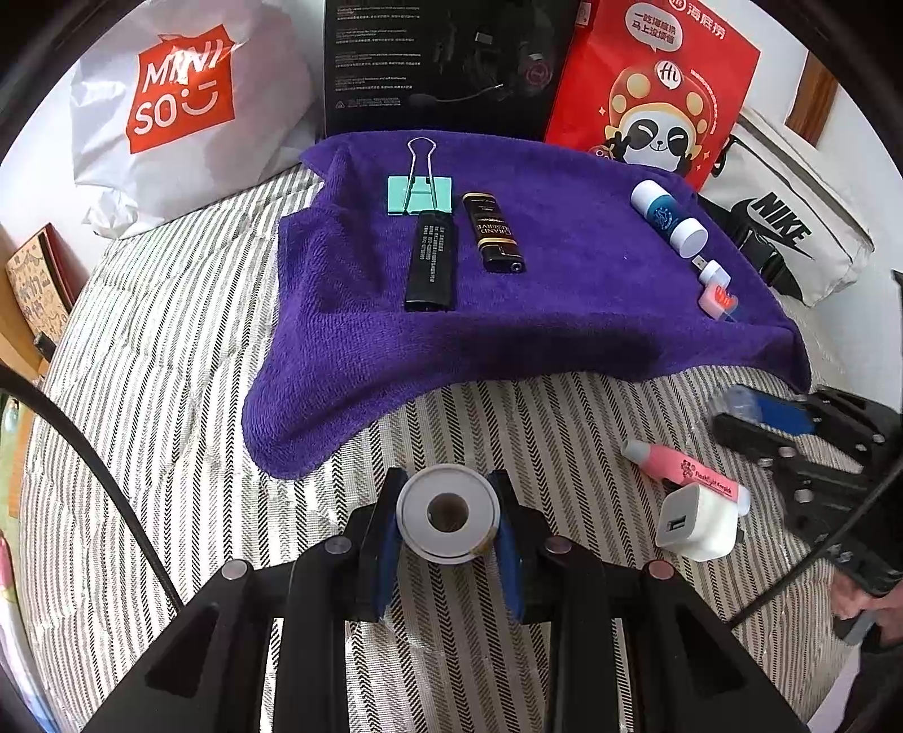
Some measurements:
By my estimate, the black lighter is 16.3 cm from the camera.
The span of the white tape roll from edge to edge is 3.0 cm.
Between the striped bed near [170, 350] and the white tape roll, the one that lies farther from the camera is the striped bed.
The z-distance from the camera to the purple towel is 12.5 cm.
